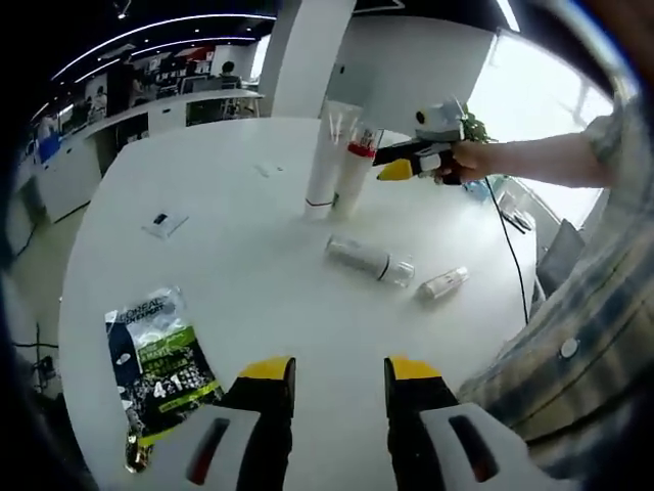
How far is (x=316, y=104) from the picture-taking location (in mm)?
2283

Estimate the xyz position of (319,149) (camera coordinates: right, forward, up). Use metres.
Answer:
(-0.023, 0.256, 0.142)

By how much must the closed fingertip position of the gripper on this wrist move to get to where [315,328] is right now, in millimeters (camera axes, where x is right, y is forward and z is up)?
(-20, 93, -22)

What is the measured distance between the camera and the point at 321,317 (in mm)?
228

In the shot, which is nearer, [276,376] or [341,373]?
[276,376]

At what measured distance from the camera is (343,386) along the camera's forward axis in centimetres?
18.1

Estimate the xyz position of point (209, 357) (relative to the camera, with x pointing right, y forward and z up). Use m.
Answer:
(-0.120, 0.164, -0.093)

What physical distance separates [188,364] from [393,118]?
9.982 feet

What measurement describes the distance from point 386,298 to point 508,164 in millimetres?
306

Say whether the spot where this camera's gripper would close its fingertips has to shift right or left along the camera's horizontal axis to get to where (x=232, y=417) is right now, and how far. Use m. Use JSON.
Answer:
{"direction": "left", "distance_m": 0.032}

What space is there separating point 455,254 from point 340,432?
0.371 metres

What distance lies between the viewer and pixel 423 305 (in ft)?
0.902

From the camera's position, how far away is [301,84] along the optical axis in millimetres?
1943

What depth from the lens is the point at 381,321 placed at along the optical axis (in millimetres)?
242

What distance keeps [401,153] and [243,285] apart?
31.2 cm

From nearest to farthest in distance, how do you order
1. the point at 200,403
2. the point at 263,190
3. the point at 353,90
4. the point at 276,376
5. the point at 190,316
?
the point at 276,376
the point at 200,403
the point at 190,316
the point at 263,190
the point at 353,90

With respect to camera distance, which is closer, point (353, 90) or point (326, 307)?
point (326, 307)

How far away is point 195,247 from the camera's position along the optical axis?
0.801ft

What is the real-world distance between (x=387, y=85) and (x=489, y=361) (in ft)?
10.309

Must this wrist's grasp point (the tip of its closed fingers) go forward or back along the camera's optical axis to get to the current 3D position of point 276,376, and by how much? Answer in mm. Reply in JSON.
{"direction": "back", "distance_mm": 40}

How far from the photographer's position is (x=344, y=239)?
285mm

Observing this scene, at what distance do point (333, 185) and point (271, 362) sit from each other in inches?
10.44

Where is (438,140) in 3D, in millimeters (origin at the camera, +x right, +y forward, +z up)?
(159, 273, 184)

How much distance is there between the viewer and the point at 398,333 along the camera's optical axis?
0.236m

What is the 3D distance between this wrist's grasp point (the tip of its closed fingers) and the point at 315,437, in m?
0.107

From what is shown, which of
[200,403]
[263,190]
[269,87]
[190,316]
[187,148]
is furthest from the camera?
[269,87]

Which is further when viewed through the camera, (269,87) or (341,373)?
(269,87)
